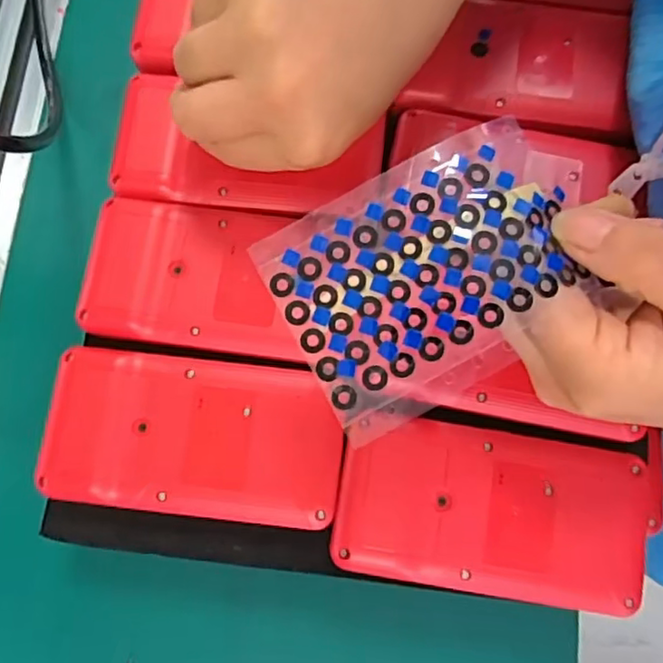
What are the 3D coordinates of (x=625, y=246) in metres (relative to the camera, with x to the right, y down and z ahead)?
(0.087, -0.025, 0.185)

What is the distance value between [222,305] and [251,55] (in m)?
0.101

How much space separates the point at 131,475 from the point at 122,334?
0.058 meters

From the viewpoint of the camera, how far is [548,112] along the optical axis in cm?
28.4

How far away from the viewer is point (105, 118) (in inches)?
14.10

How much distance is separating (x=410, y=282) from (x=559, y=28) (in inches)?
7.30

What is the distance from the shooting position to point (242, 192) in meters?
0.272

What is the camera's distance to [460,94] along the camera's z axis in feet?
0.931

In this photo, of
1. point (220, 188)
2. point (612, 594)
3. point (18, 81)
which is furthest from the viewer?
point (18, 81)

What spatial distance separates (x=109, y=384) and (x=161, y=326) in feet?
0.104

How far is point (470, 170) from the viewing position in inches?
7.59

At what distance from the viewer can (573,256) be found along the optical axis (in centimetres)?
19.3

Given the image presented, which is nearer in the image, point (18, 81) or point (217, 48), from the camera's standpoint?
point (217, 48)

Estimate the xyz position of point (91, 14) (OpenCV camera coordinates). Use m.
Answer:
(-0.142, -0.187, 0.366)

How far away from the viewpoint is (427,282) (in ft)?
0.617

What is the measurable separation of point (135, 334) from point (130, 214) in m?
0.053

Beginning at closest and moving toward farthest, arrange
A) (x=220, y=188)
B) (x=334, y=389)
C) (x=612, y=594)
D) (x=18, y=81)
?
(x=334, y=389)
(x=612, y=594)
(x=220, y=188)
(x=18, y=81)

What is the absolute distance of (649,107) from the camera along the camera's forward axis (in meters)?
0.248

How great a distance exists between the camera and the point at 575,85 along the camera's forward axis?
28.6cm

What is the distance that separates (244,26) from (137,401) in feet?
0.479

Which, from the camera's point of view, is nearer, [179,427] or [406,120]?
[179,427]

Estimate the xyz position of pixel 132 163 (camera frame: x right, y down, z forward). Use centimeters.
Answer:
(-8.8, -7.4, 27.4)

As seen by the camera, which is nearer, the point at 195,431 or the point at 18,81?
the point at 195,431
